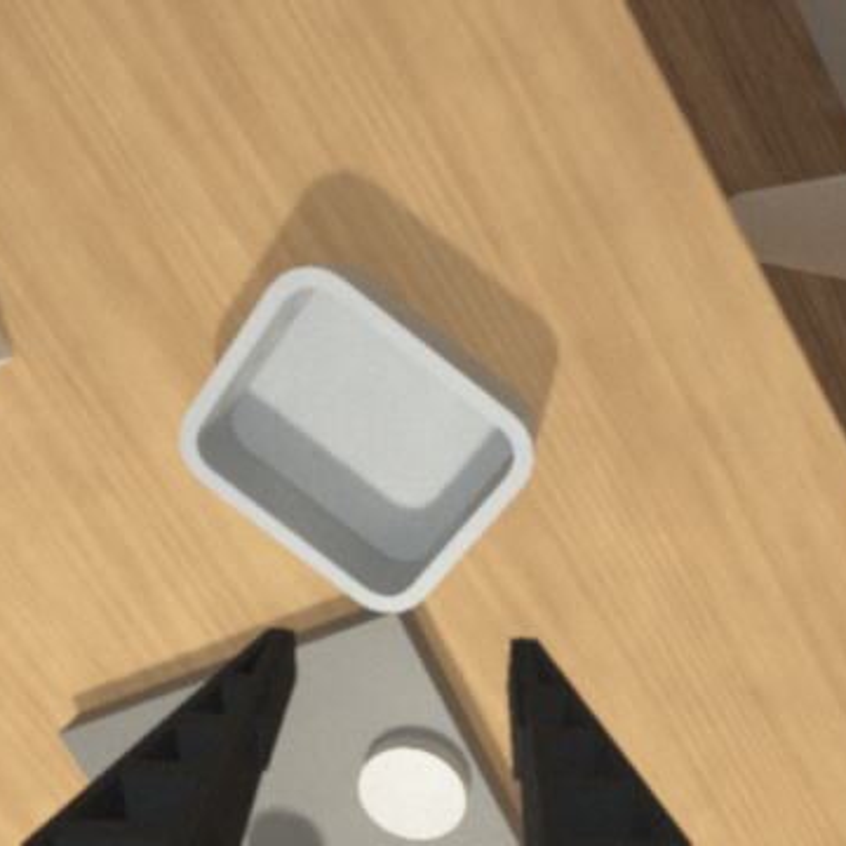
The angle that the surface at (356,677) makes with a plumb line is 90 degrees.
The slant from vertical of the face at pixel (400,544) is 90 degrees.
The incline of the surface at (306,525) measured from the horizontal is 89 degrees.
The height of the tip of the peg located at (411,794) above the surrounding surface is 0.4 in.
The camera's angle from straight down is 20 degrees.
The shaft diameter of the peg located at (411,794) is 2.2 in.
